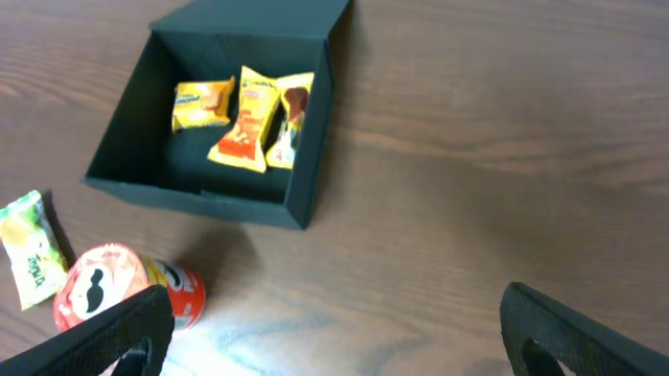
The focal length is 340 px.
1. Relative to the green packet near x=26, y=234, is steering to the left a move away from or toward it? Return JSON.
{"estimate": "toward"}
2. If you rotated this photo by 180 degrees, would the yellow Apollo packet near x=235, y=151 be the lower of the two, compared with the green packet near x=26, y=234? Return JSON.
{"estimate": "yes"}
3. If the green packet near x=26, y=234 slides right in the image, does the sideways gap between it and the yellow-and-red snack packet near x=294, y=85 get smaller? Return JSON.
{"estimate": "yes"}
4. With pixel x growing to the right, is the gripper's x-coordinate larger or smaller than the yellow Apollo packet near x=235, y=151's in the camera image? Return JSON.
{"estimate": "larger"}
